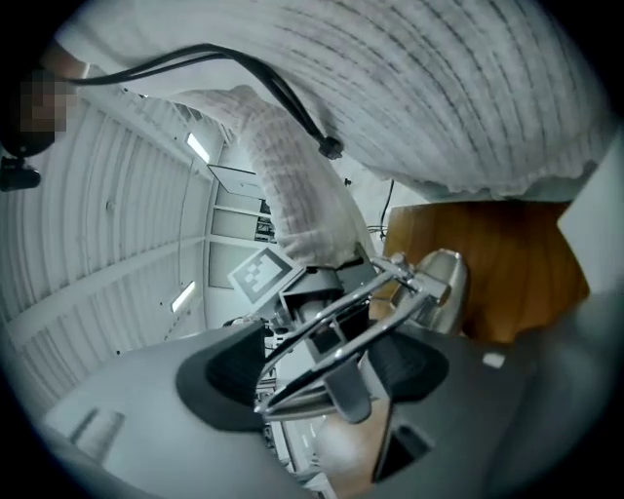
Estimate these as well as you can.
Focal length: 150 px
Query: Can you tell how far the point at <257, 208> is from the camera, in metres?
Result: 4.05 metres
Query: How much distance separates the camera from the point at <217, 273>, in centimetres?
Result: 395 centimetres
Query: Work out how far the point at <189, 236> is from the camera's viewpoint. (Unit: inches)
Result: 117 inches
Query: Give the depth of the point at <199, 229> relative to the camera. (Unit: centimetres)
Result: 343 centimetres
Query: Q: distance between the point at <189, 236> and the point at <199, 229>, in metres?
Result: 0.51 metres
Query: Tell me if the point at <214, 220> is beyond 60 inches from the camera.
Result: yes
